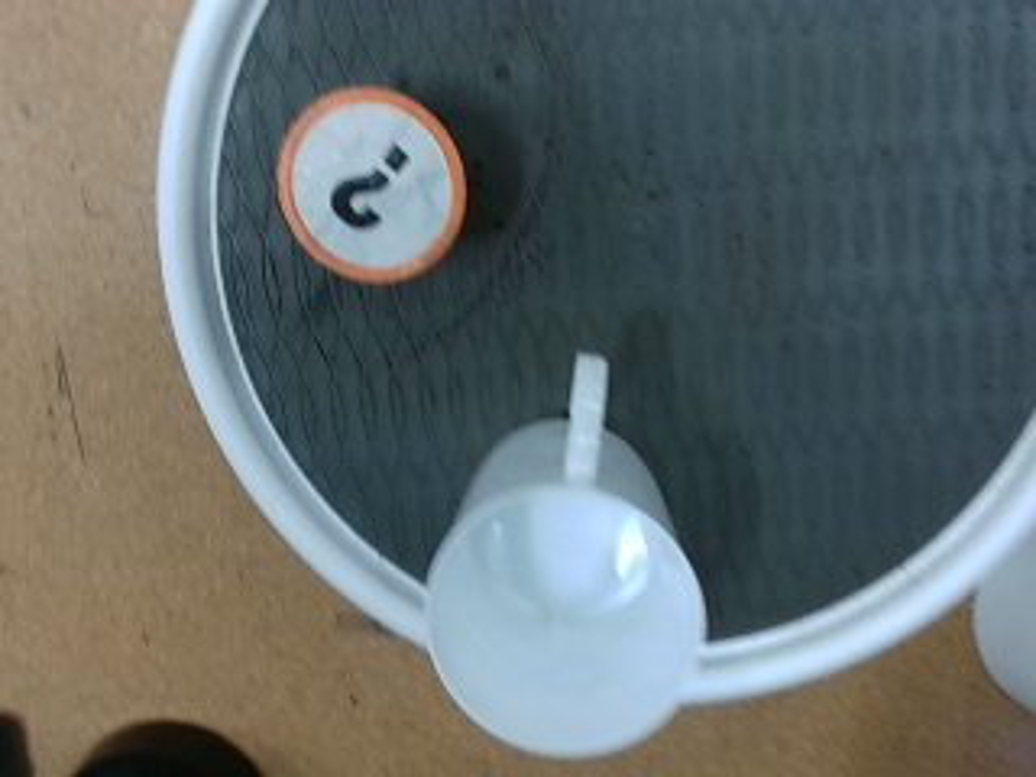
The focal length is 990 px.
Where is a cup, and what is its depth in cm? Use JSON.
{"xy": [568, 607], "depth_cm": 32.1}
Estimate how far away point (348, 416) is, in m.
0.332
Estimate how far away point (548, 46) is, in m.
0.302
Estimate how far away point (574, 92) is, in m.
0.306
